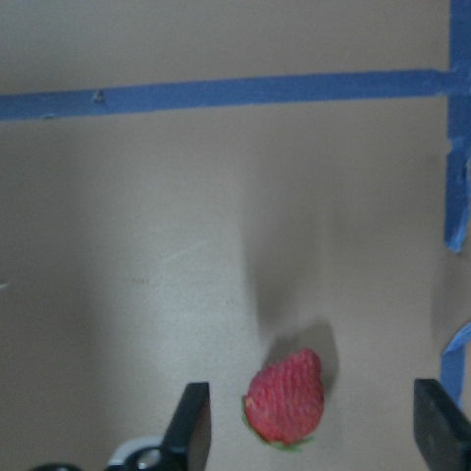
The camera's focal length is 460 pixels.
Question: Guess how far the strawberry is from the lens. Measure in metres. Format: JSON
Answer: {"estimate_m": 0.160}

Question: 0.02 meters wide hole, the strawberry pass or not
Format: JSON
Answer: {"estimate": false}

